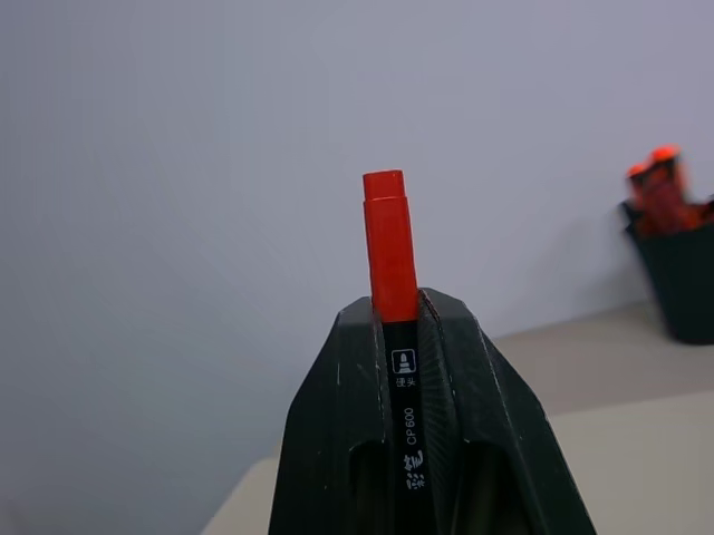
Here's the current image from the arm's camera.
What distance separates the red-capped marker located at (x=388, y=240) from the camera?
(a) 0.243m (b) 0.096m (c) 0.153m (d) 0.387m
(b) 0.096m

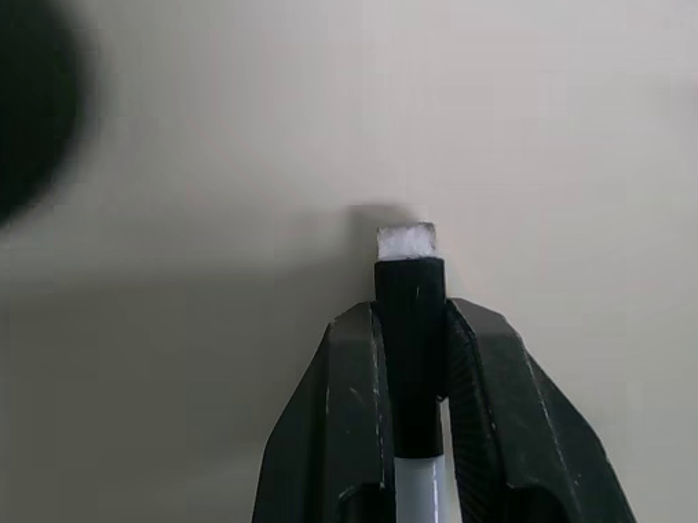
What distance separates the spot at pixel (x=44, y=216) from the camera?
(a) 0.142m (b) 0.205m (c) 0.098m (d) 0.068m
(c) 0.098m

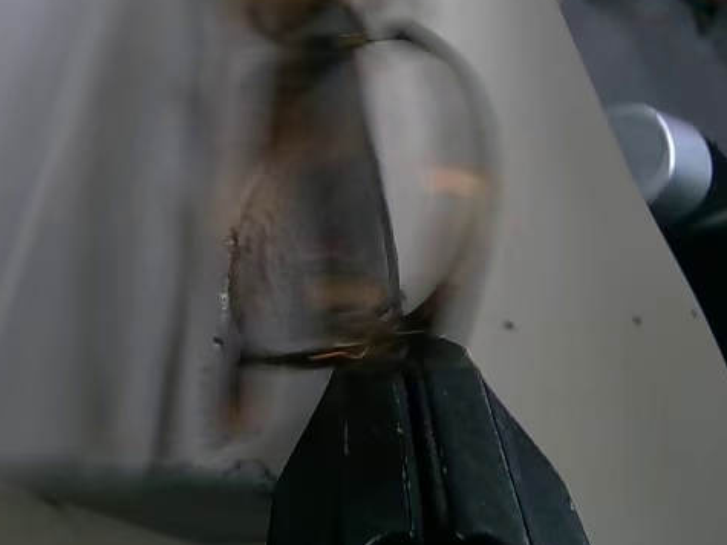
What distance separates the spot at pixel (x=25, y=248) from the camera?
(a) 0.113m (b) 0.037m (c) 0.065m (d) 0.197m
(a) 0.113m

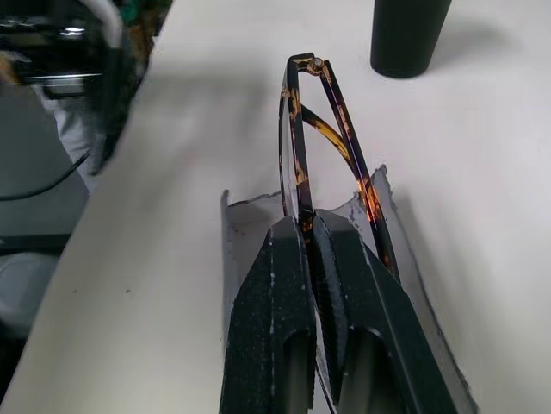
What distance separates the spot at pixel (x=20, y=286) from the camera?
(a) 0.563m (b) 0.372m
(b) 0.372m

